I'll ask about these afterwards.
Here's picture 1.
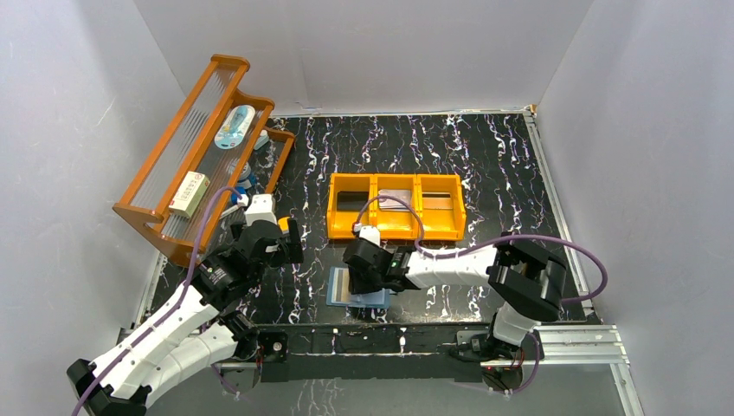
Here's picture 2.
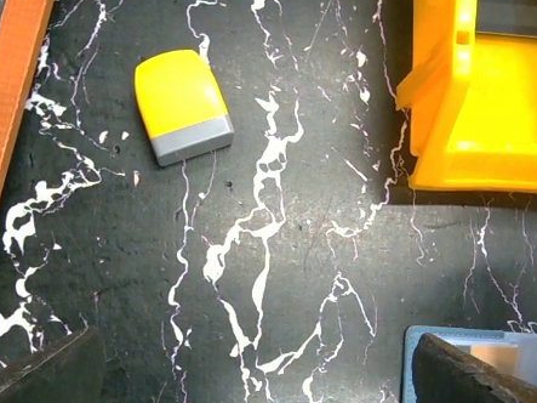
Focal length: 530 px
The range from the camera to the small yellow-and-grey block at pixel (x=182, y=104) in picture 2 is 0.269 metres.
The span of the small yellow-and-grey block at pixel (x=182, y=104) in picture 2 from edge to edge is 0.043 metres.
